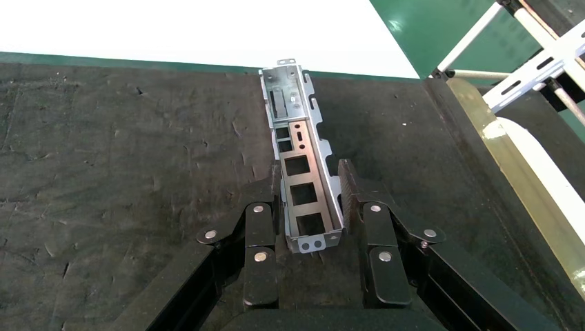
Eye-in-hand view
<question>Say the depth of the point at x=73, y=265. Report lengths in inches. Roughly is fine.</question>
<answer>about 6 in</answer>
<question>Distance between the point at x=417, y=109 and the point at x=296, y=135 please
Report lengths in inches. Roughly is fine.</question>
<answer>about 5 in</answer>
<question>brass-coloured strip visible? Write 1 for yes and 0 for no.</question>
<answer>1</answer>
